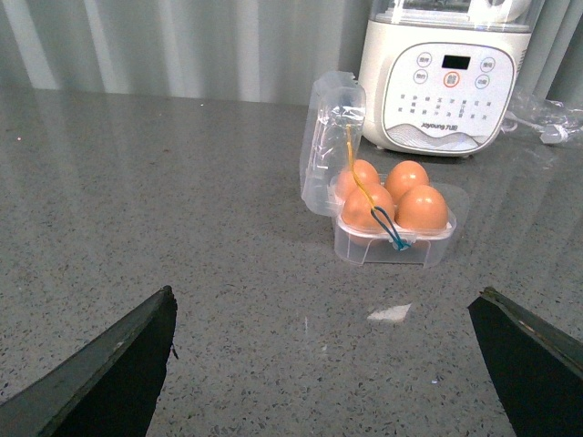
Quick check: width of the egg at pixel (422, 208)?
About 3.9 centimetres, judging by the image.
